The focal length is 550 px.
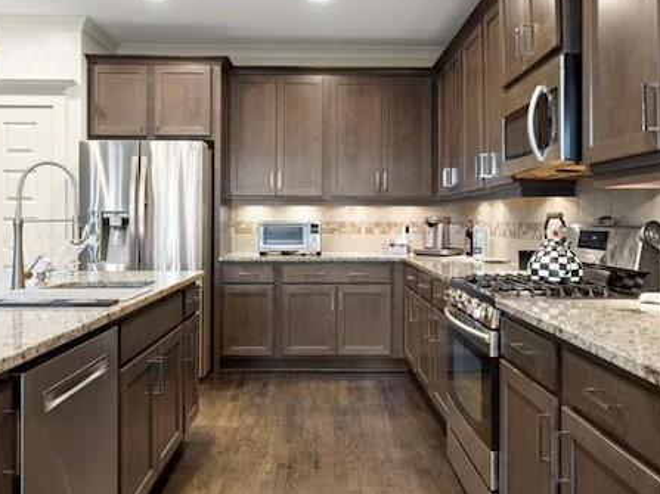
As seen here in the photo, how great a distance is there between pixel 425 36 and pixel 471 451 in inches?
133

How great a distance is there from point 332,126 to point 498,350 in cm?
297

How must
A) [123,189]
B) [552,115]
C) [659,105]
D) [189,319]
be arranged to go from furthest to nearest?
[123,189], [189,319], [552,115], [659,105]

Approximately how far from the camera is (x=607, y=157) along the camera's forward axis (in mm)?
1781

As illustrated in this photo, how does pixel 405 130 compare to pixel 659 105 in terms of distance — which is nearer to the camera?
pixel 659 105

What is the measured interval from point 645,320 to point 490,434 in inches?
30.6

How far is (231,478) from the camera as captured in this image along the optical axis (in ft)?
8.61

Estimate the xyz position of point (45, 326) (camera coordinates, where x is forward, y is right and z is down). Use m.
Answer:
(1.49, -0.77, 0.21)

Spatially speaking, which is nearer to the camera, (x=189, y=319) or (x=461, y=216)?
(x=189, y=319)

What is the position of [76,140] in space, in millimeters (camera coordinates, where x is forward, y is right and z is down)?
(4263, -1983, -833)

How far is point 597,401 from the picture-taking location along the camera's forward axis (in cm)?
133

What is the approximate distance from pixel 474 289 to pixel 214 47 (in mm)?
3543

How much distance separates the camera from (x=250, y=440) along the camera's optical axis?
3070mm

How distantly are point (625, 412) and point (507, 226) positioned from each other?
274cm

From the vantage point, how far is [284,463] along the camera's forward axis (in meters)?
2.77

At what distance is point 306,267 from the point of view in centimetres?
438

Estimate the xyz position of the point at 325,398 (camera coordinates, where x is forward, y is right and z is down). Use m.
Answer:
(3.79, -0.03, 1.03)

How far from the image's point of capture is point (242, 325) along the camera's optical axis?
14.3ft

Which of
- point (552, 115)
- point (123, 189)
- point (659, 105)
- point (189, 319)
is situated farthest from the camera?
point (123, 189)

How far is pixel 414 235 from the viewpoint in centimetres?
500

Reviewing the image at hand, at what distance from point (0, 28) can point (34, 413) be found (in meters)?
3.98

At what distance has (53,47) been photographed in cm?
419

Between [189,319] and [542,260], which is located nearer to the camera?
[542,260]
